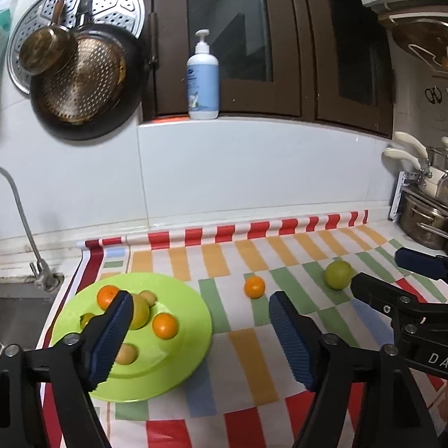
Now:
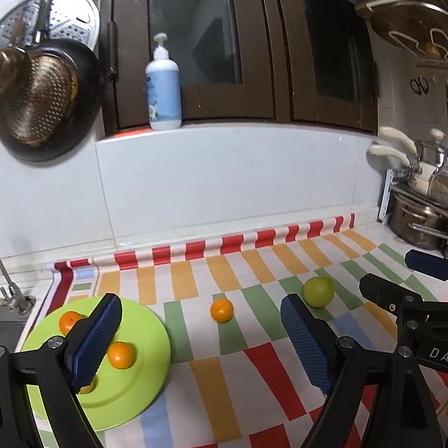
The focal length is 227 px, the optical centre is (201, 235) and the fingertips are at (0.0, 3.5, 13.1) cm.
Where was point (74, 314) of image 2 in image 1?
[113, 288]
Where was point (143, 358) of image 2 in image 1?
[184, 330]
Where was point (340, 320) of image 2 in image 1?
[356, 302]
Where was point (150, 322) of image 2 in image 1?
[189, 296]
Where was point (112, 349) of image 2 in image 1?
[156, 319]
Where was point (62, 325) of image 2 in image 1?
[101, 299]
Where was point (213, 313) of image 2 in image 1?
[247, 289]
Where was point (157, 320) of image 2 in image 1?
[195, 294]
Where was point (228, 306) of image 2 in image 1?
[261, 283]
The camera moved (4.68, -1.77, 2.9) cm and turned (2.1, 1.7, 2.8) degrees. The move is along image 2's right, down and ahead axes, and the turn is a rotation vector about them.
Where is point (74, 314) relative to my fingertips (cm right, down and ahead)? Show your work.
Match in image 1: (113, 288)
Lens distortion: too large to triangulate
Estimated depth ≈ 27.0 cm
Right of the camera ≈ -17.9 cm
Down from the camera ≈ 11.2 cm
From the fingertips = (right, down, depth) − fingertips = (-17.9, 11.2, 27.0) − (0.0, 3.5, 13.1) = (-17.9, 7.7, 13.9) cm
If I closed now, would that point be between the fingertips? no
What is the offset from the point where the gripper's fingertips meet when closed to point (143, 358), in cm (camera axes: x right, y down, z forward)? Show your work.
Match in image 1: (184, 330)
Lens distortion: too large to triangulate
Estimated depth ≈ 24.2 cm
Right of the camera ≈ -7.1 cm
Down from the camera ≈ 15.1 cm
From the fingertips = (right, down, depth) − fingertips = (-7.1, 15.1, 24.2) − (0.0, 3.5, 13.1) = (-7.1, 11.6, 11.1) cm
If I closed now, would that point be between the fingertips? no
